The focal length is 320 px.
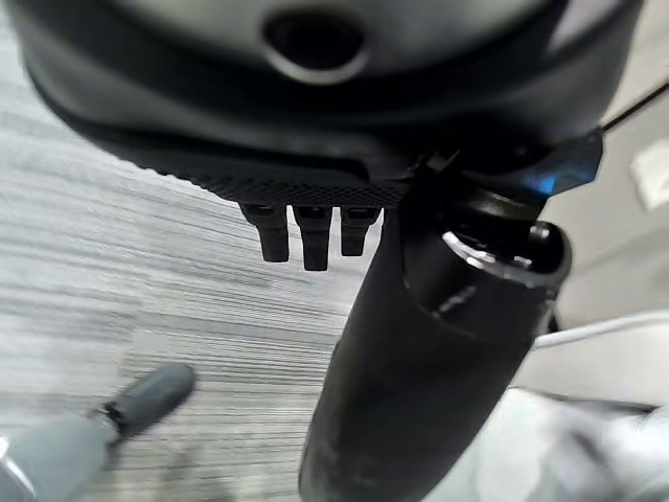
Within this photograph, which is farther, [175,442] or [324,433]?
[175,442]

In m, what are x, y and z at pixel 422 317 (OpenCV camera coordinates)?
(0.014, 0.010, 0.061)

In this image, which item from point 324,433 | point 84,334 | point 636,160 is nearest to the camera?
point 324,433

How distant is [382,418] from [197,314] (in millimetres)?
577

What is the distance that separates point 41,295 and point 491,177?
2.199ft

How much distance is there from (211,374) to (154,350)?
102mm

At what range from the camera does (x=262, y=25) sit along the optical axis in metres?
0.04

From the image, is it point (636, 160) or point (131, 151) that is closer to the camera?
point (131, 151)

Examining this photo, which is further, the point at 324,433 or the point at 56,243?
the point at 56,243

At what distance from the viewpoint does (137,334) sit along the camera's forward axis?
1.742ft

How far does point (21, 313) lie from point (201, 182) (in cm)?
62.3

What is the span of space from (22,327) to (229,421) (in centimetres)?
34.4

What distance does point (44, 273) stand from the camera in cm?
50.3

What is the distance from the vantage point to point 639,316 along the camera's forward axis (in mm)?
305

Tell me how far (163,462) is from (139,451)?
41 millimetres

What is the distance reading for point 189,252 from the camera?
60.1 centimetres

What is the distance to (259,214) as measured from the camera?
118 millimetres

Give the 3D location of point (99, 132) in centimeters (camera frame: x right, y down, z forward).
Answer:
(-4.5, -2.4, 5.7)

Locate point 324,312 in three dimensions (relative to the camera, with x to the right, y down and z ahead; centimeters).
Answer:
(-5.3, 10.6, 67.9)

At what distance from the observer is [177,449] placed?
1.674ft

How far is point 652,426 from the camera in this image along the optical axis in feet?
0.89

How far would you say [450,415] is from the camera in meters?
0.07

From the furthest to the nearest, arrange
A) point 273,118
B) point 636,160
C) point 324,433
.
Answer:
point 636,160
point 324,433
point 273,118
